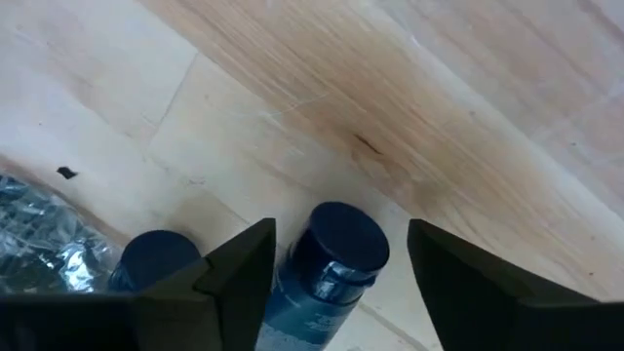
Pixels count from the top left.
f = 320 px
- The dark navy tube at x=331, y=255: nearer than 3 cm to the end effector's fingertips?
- yes
